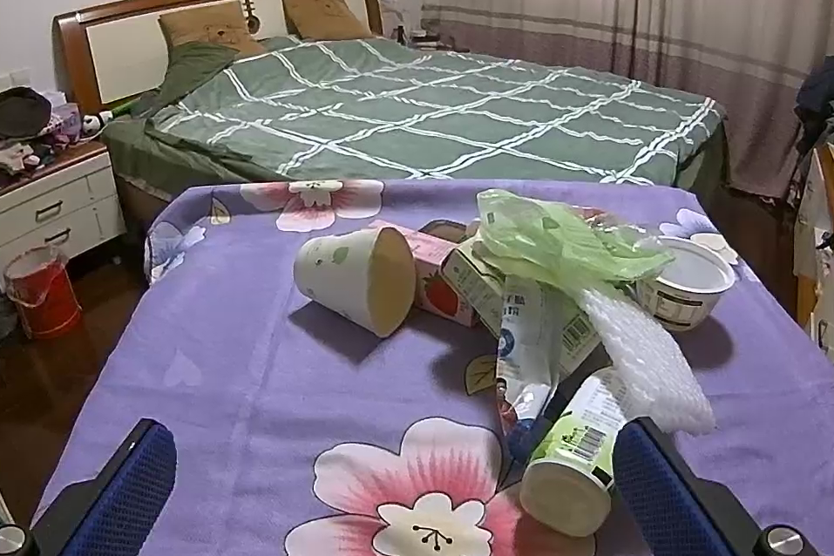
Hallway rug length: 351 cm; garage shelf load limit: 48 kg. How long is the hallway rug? The hallway rug is 351 cm long.
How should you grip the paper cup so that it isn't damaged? Close the jaws gently around it, because its thin wall can easily be crushed.
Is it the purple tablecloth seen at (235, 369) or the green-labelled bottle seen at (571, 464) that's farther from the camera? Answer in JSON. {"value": "purple tablecloth"}
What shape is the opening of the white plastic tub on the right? Round
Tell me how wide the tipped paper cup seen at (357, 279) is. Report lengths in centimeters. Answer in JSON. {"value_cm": 9.4}
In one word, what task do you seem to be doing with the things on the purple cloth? Tidying
